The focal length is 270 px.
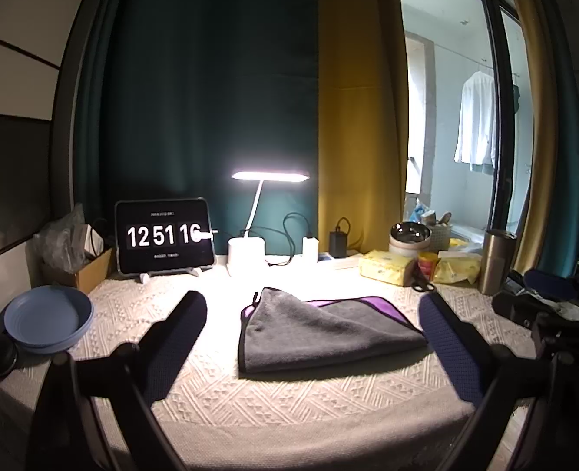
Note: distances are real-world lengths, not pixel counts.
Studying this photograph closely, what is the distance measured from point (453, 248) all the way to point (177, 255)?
2.431 ft

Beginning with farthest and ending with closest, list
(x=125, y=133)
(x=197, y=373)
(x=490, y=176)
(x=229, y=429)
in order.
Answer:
(x=490, y=176)
(x=125, y=133)
(x=197, y=373)
(x=229, y=429)

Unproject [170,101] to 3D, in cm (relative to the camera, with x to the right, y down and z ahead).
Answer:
(-31.9, -34.1, 57.8)

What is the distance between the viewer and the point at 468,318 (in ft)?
1.408

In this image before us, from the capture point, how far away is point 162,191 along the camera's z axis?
0.649 meters

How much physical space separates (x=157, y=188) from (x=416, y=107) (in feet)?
8.160

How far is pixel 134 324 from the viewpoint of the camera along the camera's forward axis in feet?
1.294

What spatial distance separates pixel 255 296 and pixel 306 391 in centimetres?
26.3

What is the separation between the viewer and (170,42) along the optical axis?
514 mm

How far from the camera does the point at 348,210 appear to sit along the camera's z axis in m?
0.753

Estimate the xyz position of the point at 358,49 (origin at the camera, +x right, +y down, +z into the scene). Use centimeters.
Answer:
(18.1, -50.6, 57.9)

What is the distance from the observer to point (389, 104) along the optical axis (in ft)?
2.086

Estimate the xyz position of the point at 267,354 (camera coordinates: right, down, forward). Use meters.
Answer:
(-0.033, 0.168, 0.349)

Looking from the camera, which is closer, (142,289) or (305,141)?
(142,289)

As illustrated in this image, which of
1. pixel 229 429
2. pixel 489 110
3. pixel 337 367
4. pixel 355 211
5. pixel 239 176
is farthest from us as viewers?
pixel 489 110

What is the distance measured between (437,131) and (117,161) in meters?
2.631

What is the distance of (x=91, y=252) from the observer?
459mm

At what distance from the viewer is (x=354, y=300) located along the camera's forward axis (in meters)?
0.526

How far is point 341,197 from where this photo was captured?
0.744 metres

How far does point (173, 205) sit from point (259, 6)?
0.591m

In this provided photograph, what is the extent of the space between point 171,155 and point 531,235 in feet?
4.801

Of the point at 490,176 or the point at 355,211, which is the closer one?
the point at 355,211

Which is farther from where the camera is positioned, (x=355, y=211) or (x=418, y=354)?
(x=355, y=211)
